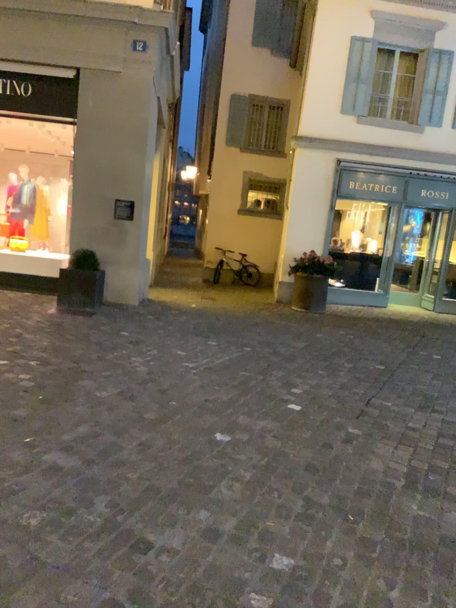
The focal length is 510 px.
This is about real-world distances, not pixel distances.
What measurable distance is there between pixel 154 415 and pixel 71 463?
2.58 ft

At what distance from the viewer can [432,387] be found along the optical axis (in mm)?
4590

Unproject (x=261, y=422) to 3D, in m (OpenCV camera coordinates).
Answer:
(0.23, 0.84, 3.38)

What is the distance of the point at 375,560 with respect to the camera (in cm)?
207

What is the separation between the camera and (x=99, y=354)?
14.8ft

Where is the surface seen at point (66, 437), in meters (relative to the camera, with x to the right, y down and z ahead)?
(-0.91, 0.79, 2.88)

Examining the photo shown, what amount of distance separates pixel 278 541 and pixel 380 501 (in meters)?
0.68

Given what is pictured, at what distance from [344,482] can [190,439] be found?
36.0 inches

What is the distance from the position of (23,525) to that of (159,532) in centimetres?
56

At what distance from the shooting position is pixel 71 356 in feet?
14.4

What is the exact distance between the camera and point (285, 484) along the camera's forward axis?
102 inches

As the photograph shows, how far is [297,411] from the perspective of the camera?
3674mm

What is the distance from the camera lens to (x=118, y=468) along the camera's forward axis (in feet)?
8.50

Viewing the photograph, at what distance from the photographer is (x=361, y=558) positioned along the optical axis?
6.81ft

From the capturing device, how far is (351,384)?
14.6ft

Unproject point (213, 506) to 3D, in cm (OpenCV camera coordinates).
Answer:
(-6, 96, 234)

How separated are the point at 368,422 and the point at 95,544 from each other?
2.18 metres
